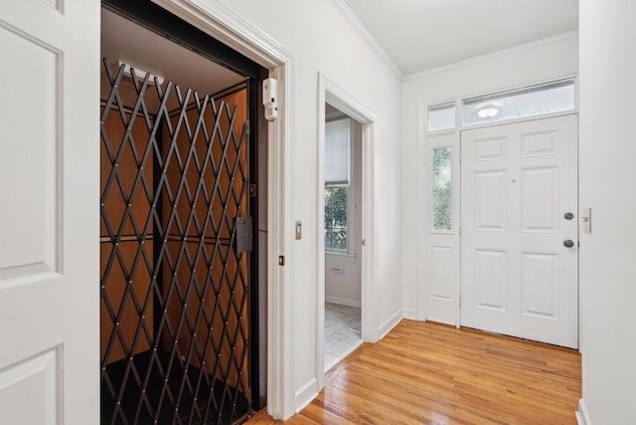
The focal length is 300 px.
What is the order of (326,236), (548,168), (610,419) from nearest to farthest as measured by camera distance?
1. (610,419)
2. (548,168)
3. (326,236)

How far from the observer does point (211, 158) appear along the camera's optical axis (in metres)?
1.52

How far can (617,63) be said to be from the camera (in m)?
1.05

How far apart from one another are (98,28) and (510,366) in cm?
308

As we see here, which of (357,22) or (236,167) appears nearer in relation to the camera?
(236,167)

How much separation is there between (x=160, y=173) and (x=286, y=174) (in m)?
0.64

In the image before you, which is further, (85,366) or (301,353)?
(301,353)

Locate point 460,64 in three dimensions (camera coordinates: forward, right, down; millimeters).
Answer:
(3064, 1453, -1509)

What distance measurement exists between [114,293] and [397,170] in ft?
9.10

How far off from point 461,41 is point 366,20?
953 mm

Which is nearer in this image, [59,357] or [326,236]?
[59,357]

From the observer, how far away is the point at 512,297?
2.84 meters

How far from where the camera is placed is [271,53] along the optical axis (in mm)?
1582

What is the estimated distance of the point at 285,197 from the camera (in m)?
1.68

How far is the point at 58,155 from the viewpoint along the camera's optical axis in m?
0.82

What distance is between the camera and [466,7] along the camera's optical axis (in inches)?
89.1

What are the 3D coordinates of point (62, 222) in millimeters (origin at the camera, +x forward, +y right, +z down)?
(828, -704, 27)

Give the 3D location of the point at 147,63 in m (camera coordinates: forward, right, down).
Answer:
(1.67, -0.95, -0.83)

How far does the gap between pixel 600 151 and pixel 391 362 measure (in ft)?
6.23

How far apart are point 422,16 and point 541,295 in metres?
2.60

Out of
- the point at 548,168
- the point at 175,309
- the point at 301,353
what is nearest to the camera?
the point at 301,353

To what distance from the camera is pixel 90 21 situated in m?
0.90

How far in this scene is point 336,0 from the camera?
2.12 meters
